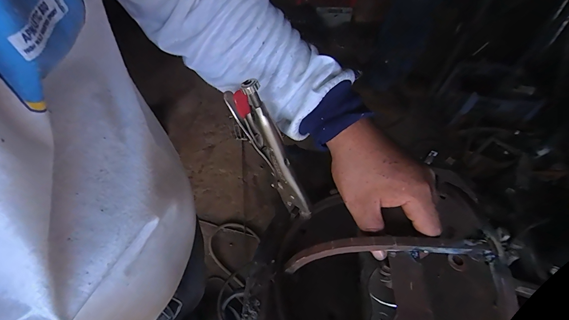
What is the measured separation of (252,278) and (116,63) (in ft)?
0.855

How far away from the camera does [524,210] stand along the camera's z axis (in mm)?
459

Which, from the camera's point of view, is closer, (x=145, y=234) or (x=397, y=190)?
(x=145, y=234)

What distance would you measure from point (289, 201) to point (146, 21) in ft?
0.785

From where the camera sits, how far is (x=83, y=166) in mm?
192

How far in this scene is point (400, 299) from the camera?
242mm

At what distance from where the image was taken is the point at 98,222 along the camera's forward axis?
0.632 ft

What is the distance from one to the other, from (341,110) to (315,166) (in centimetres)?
17.2

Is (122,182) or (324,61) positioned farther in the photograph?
(324,61)

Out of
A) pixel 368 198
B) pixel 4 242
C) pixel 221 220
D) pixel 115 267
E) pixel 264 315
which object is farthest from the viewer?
pixel 221 220

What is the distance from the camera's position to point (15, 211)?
5.41 inches

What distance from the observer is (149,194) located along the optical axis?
0.219 m

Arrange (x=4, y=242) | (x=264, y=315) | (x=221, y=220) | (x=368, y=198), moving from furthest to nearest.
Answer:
(x=221, y=220)
(x=264, y=315)
(x=368, y=198)
(x=4, y=242)

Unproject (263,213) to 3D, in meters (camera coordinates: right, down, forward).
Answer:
(-0.095, 0.238, 1.353)

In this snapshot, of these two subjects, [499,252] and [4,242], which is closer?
[4,242]

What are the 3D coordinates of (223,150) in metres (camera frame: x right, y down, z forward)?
(-0.317, -0.047, 1.563)

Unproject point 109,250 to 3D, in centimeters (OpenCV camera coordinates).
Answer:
(-11.1, 5.8, 19.1)

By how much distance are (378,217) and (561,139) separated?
1.813 meters

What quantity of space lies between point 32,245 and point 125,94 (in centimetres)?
12.9

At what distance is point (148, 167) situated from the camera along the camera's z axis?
0.225m

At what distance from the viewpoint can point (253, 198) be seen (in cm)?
139.7

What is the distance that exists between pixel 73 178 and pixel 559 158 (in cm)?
208.2

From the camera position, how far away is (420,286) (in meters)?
0.246
